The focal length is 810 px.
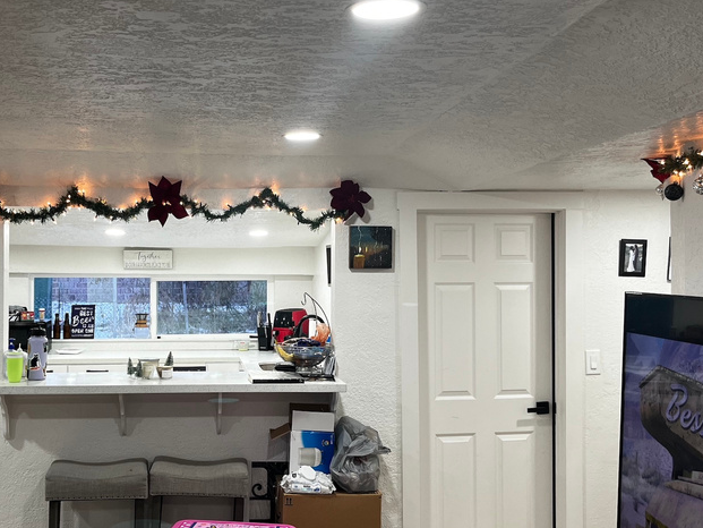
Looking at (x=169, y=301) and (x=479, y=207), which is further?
(x=169, y=301)

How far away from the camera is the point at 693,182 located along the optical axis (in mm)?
3210

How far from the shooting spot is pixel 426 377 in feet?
14.7

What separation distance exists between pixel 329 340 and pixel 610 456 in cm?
164

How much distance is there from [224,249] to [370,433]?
3.08m

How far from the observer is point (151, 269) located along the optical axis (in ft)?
22.1

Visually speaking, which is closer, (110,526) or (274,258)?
(110,526)

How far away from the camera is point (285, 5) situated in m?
1.73

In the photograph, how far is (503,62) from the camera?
7.34 feet

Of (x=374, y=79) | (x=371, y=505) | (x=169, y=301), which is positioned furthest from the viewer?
(x=169, y=301)

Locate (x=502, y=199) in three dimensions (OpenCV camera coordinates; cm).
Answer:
(80, -34, 446)

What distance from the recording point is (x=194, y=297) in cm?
690

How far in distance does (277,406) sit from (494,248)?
1.47m

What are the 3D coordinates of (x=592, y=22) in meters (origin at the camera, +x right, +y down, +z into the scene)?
(0.54, -0.55, 1.90)

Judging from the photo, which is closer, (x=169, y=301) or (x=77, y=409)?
(x=77, y=409)

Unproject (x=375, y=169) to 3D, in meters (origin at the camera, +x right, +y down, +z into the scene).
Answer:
(0.12, -0.49, 4.27)

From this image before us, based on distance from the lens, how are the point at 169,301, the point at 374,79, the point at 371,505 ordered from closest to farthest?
the point at 374,79 < the point at 371,505 < the point at 169,301

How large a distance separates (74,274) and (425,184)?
11.7 feet

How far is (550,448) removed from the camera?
462cm

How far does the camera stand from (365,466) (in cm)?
400

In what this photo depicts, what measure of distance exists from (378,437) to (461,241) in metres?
1.17

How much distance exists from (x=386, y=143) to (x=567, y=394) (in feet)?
5.98

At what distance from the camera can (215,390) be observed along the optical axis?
4.03 m
